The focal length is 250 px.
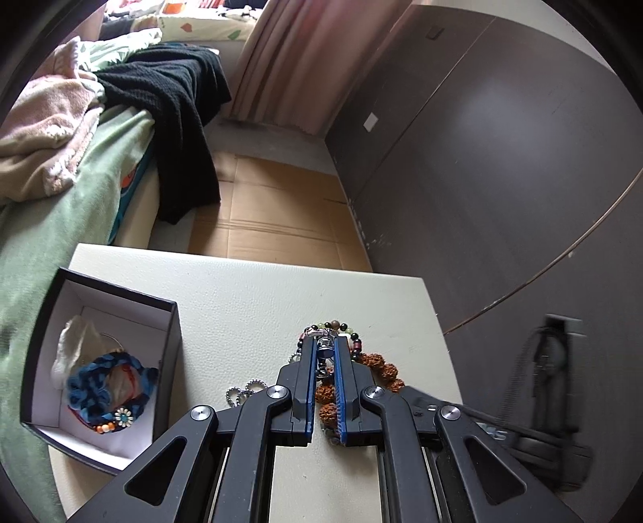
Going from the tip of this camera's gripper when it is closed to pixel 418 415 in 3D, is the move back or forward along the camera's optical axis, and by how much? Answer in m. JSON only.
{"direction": "back", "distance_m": 0.059}

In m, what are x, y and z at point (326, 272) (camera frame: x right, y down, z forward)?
(0.003, -0.007, 0.275)

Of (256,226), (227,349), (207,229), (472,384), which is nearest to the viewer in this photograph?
(227,349)

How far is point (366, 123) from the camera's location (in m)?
1.061

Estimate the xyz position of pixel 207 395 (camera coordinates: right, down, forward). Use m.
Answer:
(-0.088, 0.088, 0.160)

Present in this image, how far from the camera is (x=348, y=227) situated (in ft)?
3.528

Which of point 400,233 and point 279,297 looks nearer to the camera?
point 279,297

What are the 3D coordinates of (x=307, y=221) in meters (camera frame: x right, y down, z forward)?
(-0.065, -0.233, 0.979)

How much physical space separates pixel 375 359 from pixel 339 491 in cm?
13.1

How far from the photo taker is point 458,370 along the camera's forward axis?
600 millimetres

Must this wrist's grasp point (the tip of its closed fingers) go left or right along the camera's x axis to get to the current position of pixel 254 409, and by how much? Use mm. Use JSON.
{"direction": "left", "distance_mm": 21}

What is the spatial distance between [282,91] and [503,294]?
1407 mm

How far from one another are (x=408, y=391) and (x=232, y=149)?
1.250 m

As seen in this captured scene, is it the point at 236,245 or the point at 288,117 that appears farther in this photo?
the point at 288,117

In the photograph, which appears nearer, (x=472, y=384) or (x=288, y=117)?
(x=472, y=384)

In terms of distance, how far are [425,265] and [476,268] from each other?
19.0 centimetres

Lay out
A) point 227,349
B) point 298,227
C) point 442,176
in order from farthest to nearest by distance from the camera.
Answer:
point 298,227 > point 442,176 > point 227,349

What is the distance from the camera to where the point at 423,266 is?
2.484 feet

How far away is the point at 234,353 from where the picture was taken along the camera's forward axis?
18.8 centimetres

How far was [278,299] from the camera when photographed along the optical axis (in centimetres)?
23.3

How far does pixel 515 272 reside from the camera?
0.477 meters

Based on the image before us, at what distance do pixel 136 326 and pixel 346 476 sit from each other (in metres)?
0.216

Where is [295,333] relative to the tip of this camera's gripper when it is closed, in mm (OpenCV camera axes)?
(-26, 14, 91)

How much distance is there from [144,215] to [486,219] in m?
0.865

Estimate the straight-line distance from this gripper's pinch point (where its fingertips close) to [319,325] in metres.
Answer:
0.106

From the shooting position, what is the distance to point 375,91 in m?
0.994

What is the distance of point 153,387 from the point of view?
13.5 centimetres
